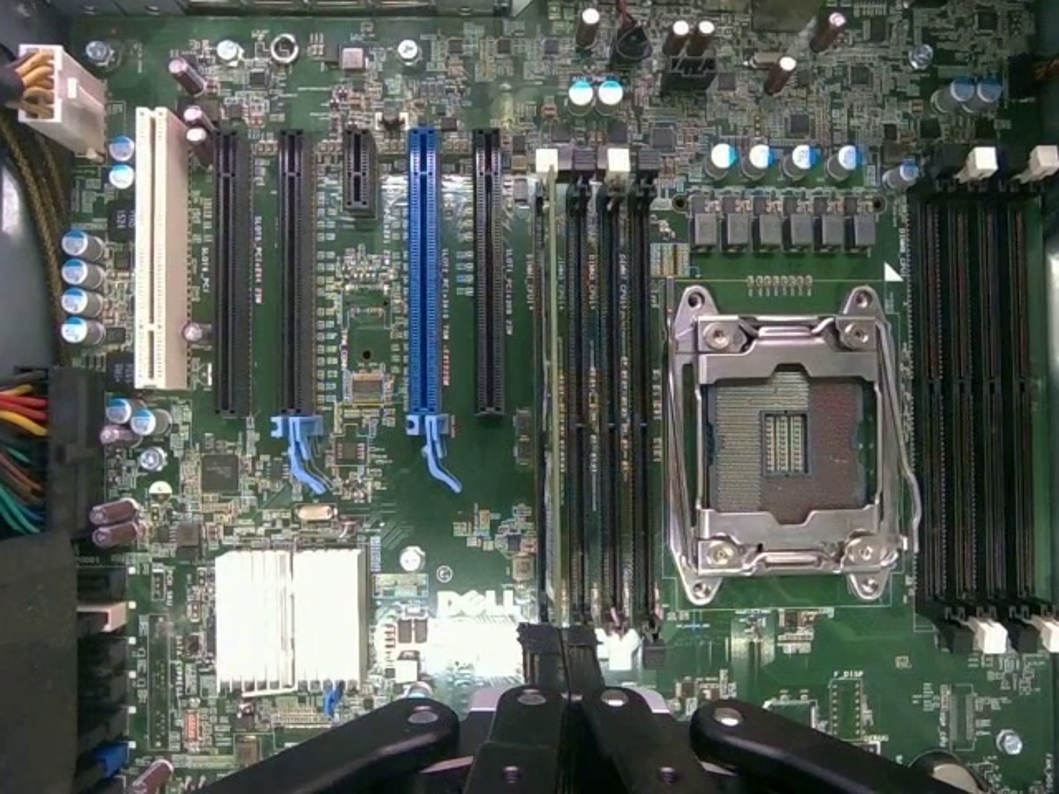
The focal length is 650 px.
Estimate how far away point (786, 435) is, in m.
0.213
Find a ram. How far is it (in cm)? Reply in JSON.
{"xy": [550, 382], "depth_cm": 21.3}
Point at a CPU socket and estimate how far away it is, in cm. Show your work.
Location: (793, 432)
Edges: (788, 316), (795, 573)
Apparent size = sqrt((795 - 788)^2 + (573 - 316)^2) = 257 px
Actual size: about 8.3 cm
Distance from the camera = focal length * actual size / apparent size = 650 * 8.3 / 257 = 21.0 cm
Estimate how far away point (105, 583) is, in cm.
20.2
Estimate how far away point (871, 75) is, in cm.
21.9
